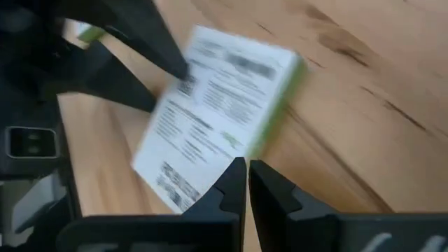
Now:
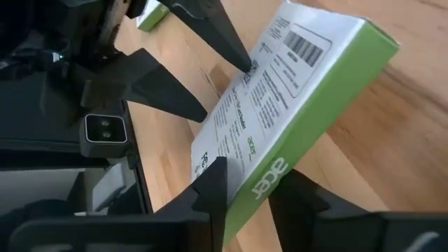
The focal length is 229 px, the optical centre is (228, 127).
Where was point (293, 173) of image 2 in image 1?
on the gripper
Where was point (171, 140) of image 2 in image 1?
[108, 156]
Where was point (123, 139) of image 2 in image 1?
[53, 154]
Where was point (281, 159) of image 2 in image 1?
moved
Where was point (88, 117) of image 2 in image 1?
[12, 130]
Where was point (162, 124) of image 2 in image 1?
[98, 140]
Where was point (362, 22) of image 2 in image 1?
moved
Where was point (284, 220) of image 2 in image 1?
on the gripper
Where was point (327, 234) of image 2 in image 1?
on the gripper
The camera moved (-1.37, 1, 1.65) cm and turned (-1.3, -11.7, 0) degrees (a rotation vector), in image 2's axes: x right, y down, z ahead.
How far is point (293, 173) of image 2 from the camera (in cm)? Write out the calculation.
Same point in image 1: it moves with the camera, so can't triangulate
Depth ≈ 8.6 cm
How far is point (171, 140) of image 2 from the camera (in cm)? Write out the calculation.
Same point in image 1: (108, 156)
Lens distortion: small
Corrected for the turn = (108, 156) rotated by (1.3, 11.7, 0) degrees = (163, 149)
Disparity in y = 149 − 140 = 9 px, too small to triangulate
Depth ≈ 21.1 cm
